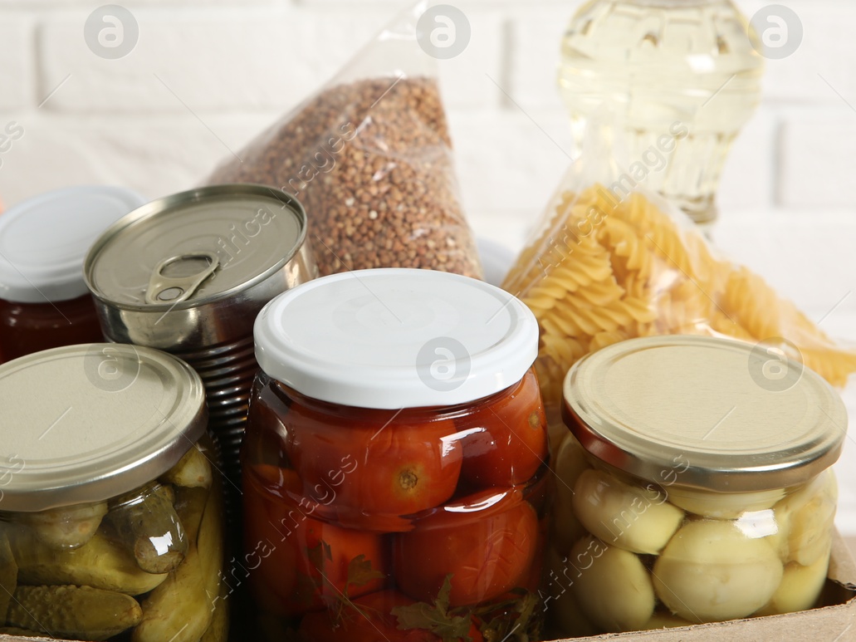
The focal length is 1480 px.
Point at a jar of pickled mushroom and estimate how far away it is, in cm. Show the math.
Pixel: (692, 487)
Opposite edges: (564, 633), (798, 365)
Size in the image = √((798 − 564)² + (633 − 365)²) = 356 px
True size ≈ 10.3 cm
Distance from the camera = focal length × true size / size in the image = 1480 × 10.3 / 356 = 42.8 cm
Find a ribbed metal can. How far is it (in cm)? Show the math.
Pixel: (202, 285)
Opposite edges: (207, 187), (228, 473)
Size in the image = √((228 − 207)² + (473 − 187)²) = 287 px
True size ≈ 9.1 cm
Distance from the camera = focal length × true size / size in the image = 1480 × 9.1 / 287 = 46.9 cm
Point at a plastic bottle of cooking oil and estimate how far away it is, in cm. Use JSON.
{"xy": [665, 59], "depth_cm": 63.9}
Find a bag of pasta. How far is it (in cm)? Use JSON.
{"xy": [649, 274], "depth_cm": 49.2}
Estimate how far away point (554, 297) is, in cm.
48.9
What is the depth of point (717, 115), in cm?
65.9
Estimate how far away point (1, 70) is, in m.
0.701
